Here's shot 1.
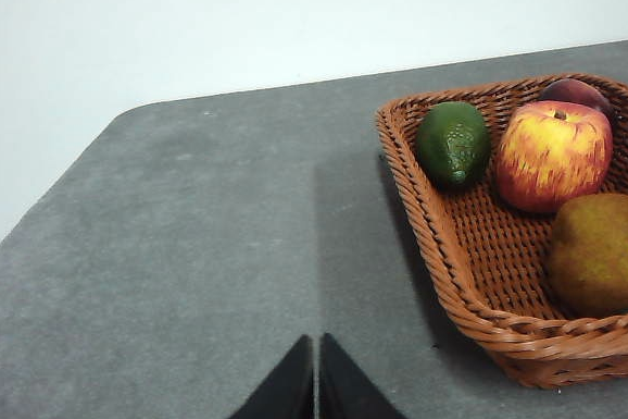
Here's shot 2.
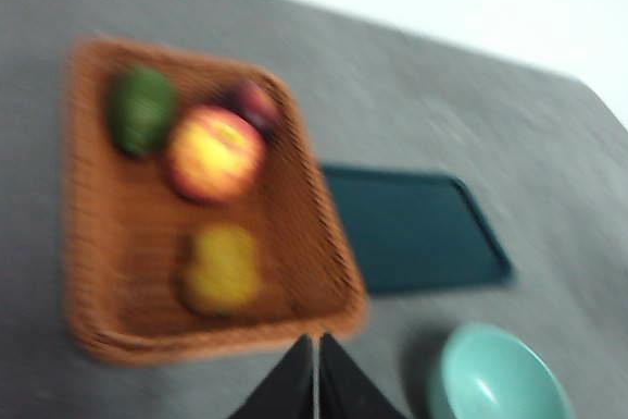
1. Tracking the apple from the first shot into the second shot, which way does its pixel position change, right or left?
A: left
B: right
A: left
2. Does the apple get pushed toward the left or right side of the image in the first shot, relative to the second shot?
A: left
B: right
B: right
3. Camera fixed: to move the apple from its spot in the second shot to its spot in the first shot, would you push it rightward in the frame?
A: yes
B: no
A: yes
